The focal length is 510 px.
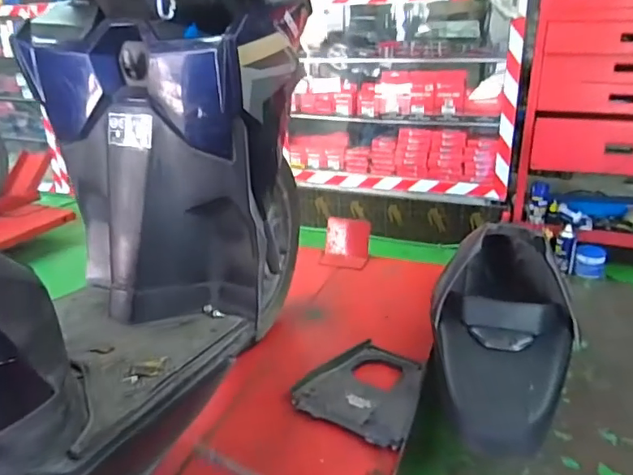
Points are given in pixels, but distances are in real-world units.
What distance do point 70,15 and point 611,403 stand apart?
1643 mm

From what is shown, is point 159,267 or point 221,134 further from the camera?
point 159,267

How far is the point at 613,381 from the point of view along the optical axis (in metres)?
1.448

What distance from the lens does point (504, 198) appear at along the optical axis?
6.696ft

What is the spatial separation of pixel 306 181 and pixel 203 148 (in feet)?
5.325

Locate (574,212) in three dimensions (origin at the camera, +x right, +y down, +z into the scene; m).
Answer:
(1.073, -0.106, 2.133)

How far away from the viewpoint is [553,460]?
1.152 metres

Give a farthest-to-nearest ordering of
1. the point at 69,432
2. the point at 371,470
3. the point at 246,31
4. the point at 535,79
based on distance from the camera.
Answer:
the point at 535,79
the point at 371,470
the point at 246,31
the point at 69,432

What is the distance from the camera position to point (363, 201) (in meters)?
2.283

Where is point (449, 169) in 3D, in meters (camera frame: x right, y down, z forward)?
(0.556, -0.285, 2.121)

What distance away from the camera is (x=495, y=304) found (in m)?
1.118

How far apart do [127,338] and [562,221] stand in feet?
5.572

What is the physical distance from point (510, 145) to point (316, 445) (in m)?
1.436

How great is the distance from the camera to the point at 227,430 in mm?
965

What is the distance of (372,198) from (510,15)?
0.896 m

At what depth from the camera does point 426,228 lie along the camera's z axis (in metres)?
2.197

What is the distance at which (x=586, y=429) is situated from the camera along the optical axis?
3.984 ft

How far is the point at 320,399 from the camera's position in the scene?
108.7 centimetres

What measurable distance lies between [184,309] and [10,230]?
1807mm

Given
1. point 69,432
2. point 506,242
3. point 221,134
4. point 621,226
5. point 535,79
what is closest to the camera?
point 69,432

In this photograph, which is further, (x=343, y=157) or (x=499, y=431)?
(x=343, y=157)

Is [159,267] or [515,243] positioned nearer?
[159,267]

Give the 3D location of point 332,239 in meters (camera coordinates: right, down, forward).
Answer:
(0.056, 0.004, 1.818)
